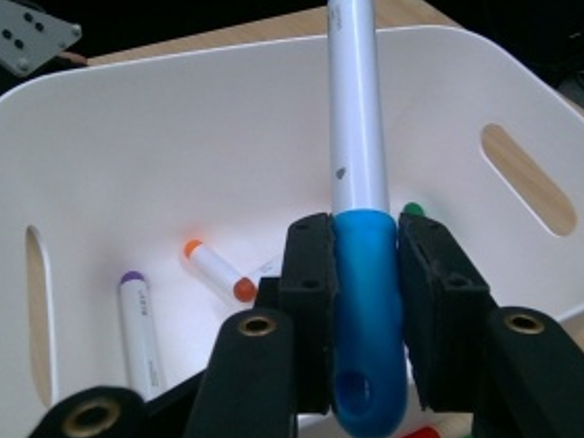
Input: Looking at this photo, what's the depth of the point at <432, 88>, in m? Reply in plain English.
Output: The distance from the camera to the point at <432, 88> is 0.283 m.
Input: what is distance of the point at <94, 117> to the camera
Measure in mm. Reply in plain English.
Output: The depth of the point at <94, 117> is 228 mm.
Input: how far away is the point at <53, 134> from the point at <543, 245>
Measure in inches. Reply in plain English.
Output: The direct distance between the point at <543, 245> and the point at <53, 134> works out to 10.3 in.
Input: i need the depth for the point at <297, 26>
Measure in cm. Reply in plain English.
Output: The distance between the lens and the point at <297, 26> is 53.4 cm.
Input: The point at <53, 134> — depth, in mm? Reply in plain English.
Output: Seen from the camera, the point at <53, 134> lies at a depth of 220 mm.
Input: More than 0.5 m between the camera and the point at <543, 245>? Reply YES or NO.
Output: NO
